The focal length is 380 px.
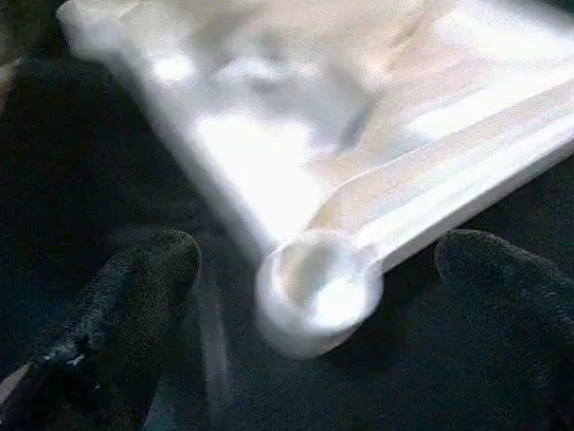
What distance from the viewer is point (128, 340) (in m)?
0.067

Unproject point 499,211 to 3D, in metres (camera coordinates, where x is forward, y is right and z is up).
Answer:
(0.270, 0.153, 0.003)

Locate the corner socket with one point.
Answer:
[320, 292]

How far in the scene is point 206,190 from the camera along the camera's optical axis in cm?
23.9

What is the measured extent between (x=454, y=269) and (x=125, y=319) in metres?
0.071

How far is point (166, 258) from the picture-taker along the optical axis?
0.265 feet

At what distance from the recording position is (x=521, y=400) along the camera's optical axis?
0.067 m

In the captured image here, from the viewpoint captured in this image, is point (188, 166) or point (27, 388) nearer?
point (27, 388)

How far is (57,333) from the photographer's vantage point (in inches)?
2.37

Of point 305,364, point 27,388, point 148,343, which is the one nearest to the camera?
point 27,388

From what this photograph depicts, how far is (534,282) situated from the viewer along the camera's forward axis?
0.229ft

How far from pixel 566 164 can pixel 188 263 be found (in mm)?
345

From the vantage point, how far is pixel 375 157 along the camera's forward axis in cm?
26.2

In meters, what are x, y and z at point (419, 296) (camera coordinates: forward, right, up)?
(0.212, 0.074, -0.046)

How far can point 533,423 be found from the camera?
0.211 ft

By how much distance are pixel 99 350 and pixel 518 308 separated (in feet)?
0.240

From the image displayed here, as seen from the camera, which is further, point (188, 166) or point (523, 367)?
point (188, 166)
